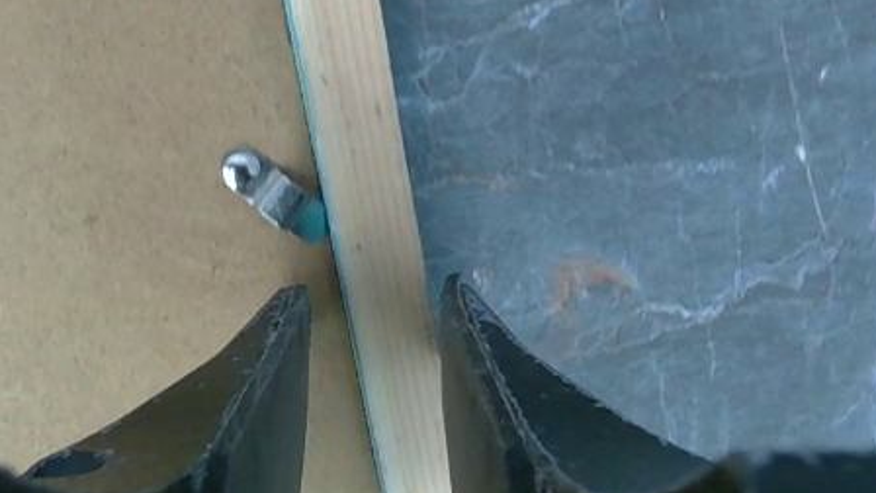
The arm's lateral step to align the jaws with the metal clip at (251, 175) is 2.3 centimetres to the left.
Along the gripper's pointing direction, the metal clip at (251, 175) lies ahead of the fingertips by 2.1 centimetres.
